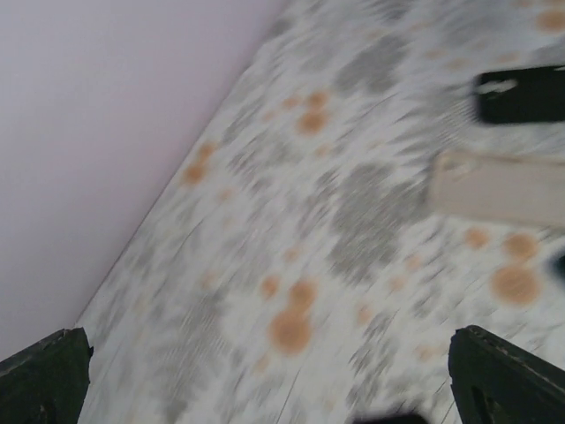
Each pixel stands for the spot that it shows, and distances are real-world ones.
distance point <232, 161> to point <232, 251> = 13.7cm
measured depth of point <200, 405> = 39.2cm
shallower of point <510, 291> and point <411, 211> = point <510, 291>
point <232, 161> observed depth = 53.3cm
